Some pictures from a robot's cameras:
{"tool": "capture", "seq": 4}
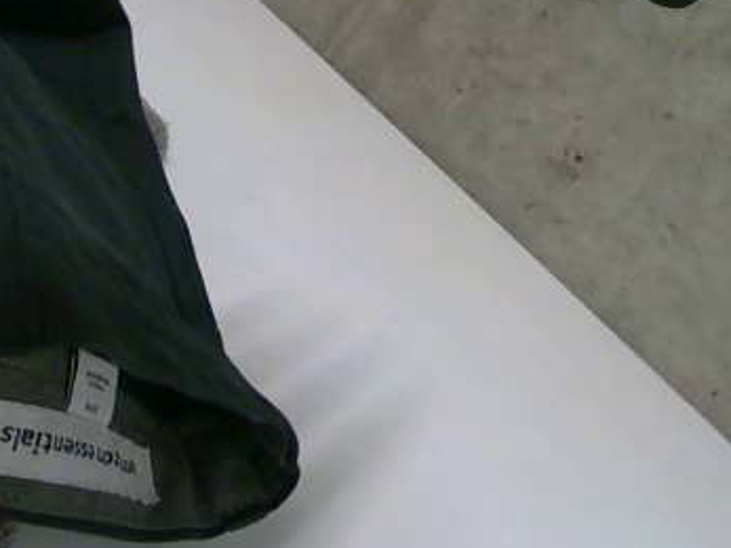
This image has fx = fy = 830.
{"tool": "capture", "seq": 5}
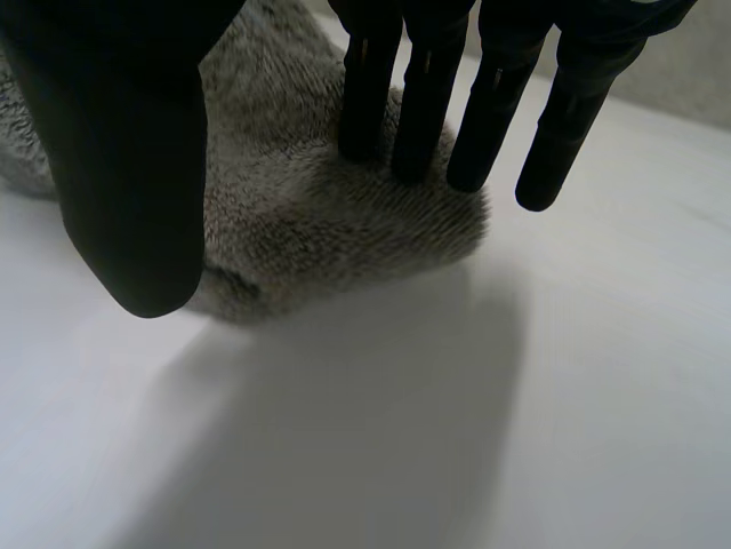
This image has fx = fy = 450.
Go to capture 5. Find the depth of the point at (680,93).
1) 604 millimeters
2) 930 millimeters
1) 604 millimeters
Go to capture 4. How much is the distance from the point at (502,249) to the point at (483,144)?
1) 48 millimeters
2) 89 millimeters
2) 89 millimeters
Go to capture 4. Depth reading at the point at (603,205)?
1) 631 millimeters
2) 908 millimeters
1) 631 millimeters
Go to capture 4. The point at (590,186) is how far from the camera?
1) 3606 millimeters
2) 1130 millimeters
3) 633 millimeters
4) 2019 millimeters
3) 633 millimeters
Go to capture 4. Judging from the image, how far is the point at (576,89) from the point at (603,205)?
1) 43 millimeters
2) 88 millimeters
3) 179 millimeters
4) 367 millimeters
2) 88 millimeters
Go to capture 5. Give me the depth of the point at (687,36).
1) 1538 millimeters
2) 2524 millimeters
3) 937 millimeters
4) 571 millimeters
4) 571 millimeters
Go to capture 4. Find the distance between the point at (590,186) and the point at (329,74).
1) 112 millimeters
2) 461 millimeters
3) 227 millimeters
3) 227 millimeters
